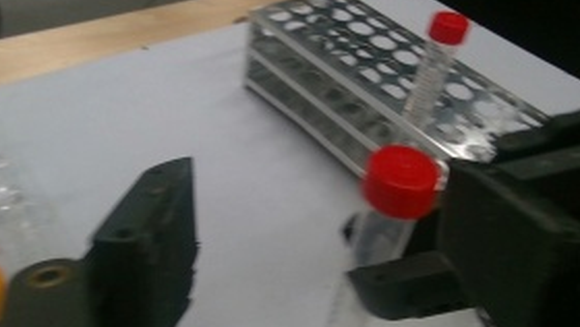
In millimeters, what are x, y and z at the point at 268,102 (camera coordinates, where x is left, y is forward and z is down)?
(19, 395, -53)

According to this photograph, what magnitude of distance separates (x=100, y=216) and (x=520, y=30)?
1.031m

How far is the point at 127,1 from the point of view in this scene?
6.122 feet

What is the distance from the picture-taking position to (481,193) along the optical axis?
89 millimetres

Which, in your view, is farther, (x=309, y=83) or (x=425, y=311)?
(x=309, y=83)

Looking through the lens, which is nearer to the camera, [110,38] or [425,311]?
[425,311]

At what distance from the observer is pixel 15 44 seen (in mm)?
427

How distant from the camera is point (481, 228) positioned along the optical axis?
0.291 ft

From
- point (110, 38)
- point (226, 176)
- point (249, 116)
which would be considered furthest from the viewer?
point (110, 38)

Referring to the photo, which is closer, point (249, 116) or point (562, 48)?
point (249, 116)

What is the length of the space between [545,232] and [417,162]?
0.207 feet

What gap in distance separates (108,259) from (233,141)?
0.283 metres

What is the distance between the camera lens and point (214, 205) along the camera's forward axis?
0.991ft

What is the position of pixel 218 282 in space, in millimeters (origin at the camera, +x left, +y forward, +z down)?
(42, 261, 70)

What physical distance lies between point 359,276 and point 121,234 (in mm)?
89

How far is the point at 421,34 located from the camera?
54.1 centimetres

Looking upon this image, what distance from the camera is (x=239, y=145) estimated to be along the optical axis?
1.146ft

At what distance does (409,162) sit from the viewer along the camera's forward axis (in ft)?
0.435

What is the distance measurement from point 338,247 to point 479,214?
8.34 inches

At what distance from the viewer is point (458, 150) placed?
0.892 feet

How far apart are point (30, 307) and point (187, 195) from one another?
3.7 cm

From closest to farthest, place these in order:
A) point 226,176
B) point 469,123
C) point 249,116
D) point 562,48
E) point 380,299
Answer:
point 380,299, point 469,123, point 226,176, point 249,116, point 562,48

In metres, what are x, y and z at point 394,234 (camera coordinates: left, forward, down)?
(-0.031, 0.137, 0.022)
